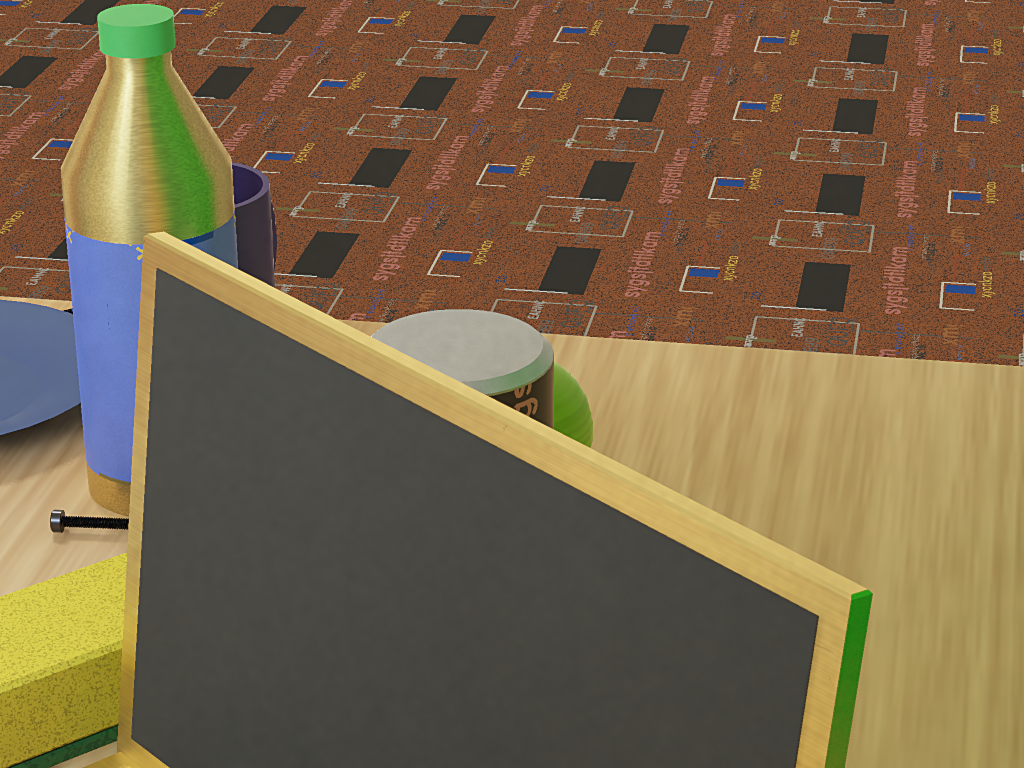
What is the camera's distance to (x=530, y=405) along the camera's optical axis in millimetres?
955

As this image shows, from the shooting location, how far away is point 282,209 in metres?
3.83

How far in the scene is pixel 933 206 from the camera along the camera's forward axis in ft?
12.52

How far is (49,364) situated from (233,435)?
40.8cm

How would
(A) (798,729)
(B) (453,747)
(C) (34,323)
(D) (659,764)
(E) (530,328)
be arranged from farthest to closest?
(C) (34,323), (E) (530,328), (B) (453,747), (D) (659,764), (A) (798,729)

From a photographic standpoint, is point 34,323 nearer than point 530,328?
No

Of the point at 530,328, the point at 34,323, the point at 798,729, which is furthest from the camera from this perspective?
the point at 34,323

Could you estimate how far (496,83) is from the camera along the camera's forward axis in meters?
4.34

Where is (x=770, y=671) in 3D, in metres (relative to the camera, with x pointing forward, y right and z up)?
(0.647, 0.065, -0.072)

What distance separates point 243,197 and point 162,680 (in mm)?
352

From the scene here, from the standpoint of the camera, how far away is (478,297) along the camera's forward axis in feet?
11.57

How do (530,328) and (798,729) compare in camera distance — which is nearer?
(798,729)

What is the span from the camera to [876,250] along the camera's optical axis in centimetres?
366.6

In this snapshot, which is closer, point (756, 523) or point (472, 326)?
point (472, 326)

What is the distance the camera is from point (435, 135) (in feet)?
13.49

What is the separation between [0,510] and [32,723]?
20.4 cm

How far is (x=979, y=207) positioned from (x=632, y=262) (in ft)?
1.83

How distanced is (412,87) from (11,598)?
343.0 centimetres

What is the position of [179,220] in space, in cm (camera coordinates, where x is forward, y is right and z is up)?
(102.6, -13.2, 6.5)

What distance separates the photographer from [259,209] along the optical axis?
1132 mm

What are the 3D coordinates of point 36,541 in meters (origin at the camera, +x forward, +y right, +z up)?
(1.063, -0.196, -0.065)

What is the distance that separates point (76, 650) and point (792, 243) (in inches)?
112.33

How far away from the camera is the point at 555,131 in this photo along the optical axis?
4.12m
